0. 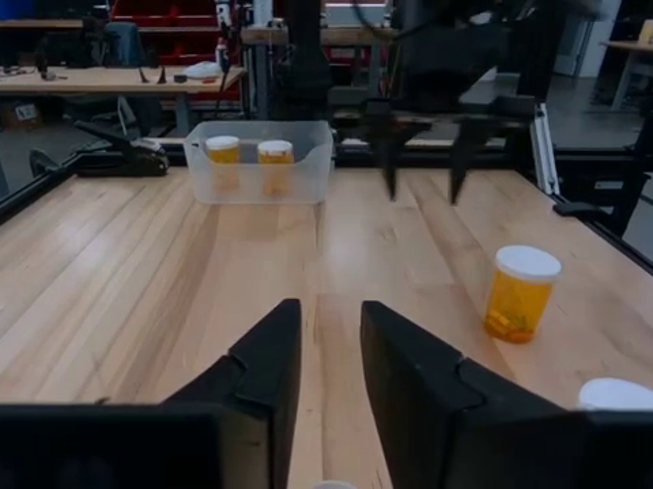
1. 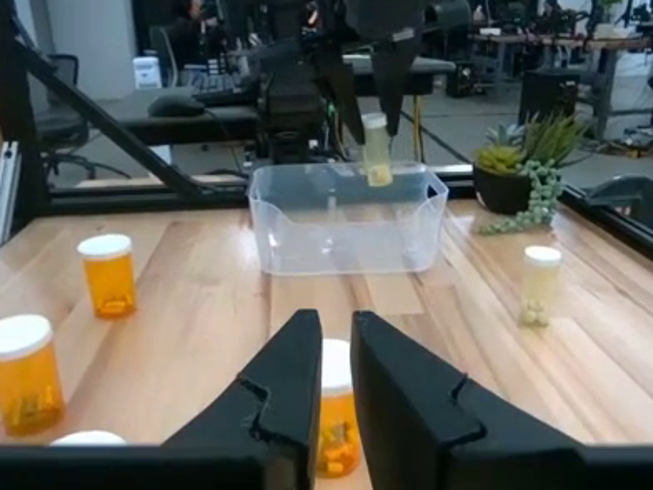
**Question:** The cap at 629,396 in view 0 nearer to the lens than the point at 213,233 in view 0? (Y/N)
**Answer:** Y

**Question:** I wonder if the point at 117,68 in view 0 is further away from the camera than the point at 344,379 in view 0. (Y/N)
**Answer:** Y

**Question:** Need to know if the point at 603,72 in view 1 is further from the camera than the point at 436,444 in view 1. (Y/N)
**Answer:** Y

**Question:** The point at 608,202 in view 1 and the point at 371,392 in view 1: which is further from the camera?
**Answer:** point at 608,202 in view 1

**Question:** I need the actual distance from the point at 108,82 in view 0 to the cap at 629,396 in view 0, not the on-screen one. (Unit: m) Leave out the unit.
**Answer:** 2.314

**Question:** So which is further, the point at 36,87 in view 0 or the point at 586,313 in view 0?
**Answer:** point at 36,87 in view 0

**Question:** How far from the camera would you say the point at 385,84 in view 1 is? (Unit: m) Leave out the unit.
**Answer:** 0.458

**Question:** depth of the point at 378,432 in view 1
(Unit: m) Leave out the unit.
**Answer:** 0.087

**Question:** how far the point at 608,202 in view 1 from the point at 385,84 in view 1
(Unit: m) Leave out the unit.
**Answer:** 0.378

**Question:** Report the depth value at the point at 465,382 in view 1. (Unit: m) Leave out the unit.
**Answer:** 0.077

